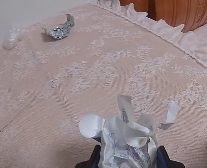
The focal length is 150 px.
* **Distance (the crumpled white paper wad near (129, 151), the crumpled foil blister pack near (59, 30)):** 0.39 metres.
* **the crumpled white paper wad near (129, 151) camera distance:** 0.10 metres.
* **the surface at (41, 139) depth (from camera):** 0.21 metres.
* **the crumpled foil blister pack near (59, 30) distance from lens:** 0.40 metres.
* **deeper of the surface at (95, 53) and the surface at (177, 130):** The surface at (95, 53).
